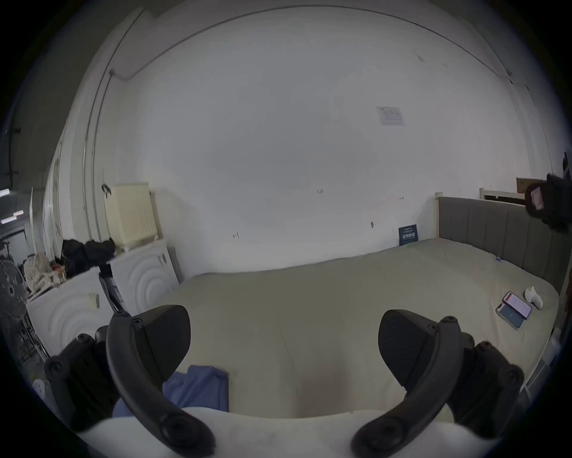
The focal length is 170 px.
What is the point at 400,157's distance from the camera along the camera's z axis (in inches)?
38.82

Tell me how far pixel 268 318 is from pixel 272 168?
35.35 inches

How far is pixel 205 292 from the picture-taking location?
35.23 inches

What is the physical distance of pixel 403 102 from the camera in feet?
2.894

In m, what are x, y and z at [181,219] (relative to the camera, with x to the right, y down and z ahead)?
(-0.858, -0.083, 1.209)

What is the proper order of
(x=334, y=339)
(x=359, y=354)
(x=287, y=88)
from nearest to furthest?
(x=359, y=354) < (x=334, y=339) < (x=287, y=88)

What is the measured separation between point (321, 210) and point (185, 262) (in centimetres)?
119.0

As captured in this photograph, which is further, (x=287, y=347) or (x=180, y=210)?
(x=180, y=210)

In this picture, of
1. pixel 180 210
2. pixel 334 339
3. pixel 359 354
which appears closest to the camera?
pixel 359 354

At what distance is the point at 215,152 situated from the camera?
1082mm

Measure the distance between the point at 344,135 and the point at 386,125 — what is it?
1.197 ft

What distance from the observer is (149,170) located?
1144mm

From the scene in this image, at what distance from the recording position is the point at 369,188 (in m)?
1.053

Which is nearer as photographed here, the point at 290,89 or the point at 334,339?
the point at 334,339

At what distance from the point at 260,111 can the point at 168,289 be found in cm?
147.7

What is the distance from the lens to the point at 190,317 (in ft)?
2.105

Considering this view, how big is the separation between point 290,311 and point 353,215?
76.9 centimetres

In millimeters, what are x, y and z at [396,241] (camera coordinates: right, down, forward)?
(827, 87, 1097)

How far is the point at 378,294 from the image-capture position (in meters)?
0.612

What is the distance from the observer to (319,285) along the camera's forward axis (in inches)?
31.55

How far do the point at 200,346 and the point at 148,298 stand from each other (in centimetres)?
70.5

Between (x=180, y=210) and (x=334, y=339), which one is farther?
(x=180, y=210)

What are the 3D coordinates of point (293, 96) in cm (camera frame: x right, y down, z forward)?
(4.9, -95.0, 96.2)
